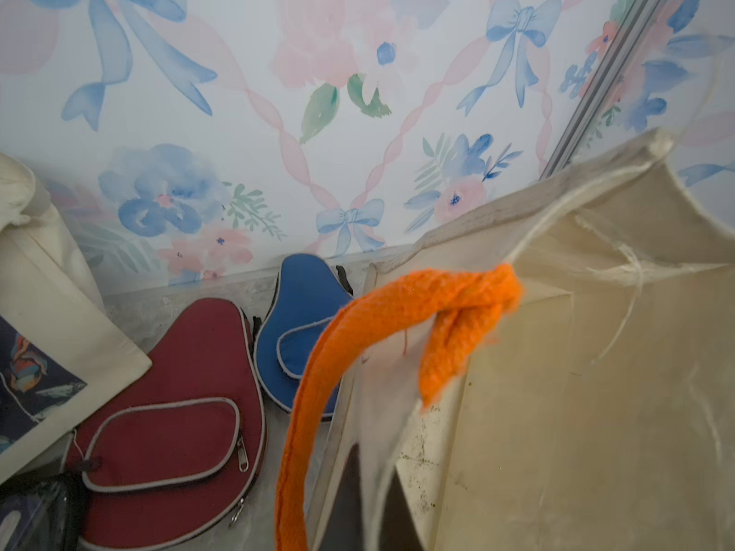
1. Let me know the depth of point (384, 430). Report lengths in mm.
75
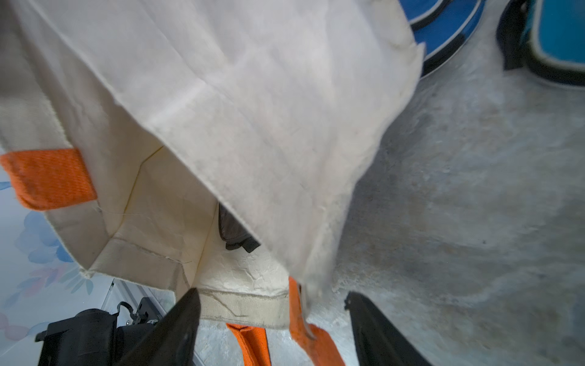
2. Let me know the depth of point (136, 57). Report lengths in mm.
81
